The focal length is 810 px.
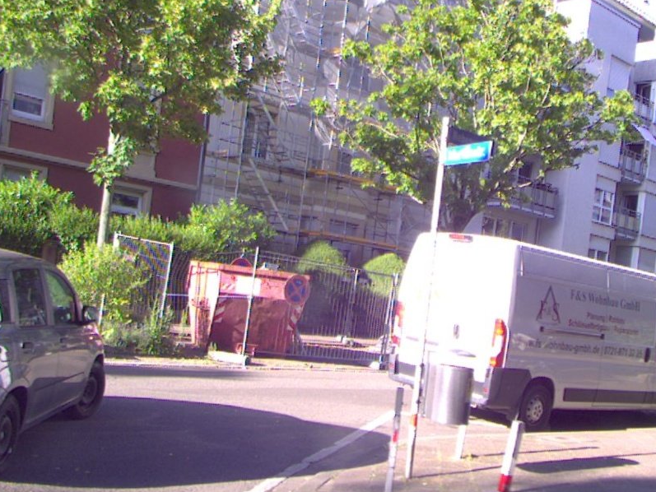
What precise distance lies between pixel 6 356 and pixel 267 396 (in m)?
5.78

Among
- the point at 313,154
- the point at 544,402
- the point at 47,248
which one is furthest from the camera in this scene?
the point at 313,154

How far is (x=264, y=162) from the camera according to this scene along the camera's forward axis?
94.6 ft

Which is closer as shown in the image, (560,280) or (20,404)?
(20,404)

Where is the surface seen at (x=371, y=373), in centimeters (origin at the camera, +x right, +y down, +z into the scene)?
(91, 254, 1653)

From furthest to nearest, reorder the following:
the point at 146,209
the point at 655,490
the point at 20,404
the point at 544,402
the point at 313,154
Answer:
the point at 313,154 > the point at 146,209 > the point at 544,402 > the point at 655,490 > the point at 20,404

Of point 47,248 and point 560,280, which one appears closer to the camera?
point 560,280

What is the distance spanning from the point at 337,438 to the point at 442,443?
1.16 m

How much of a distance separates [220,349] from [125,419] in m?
7.69

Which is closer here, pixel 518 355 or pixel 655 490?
pixel 655 490

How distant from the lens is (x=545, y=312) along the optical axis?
10553 millimetres

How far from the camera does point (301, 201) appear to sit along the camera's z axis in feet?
95.1

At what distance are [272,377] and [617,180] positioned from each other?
2944cm

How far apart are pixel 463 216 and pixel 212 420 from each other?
13.3 metres

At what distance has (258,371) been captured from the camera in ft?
48.9

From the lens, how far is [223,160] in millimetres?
26797

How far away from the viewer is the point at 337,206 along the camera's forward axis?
2914cm

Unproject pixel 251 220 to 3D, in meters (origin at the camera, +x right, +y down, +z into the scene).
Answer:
(-2.08, -0.68, 23.15)

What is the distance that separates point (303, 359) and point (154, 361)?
4.07 meters

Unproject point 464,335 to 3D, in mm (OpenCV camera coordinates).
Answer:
(1818, 1135, 10572)

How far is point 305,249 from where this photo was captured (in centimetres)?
2677

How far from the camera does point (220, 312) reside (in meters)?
15.6

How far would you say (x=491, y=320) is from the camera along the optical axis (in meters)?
10.3
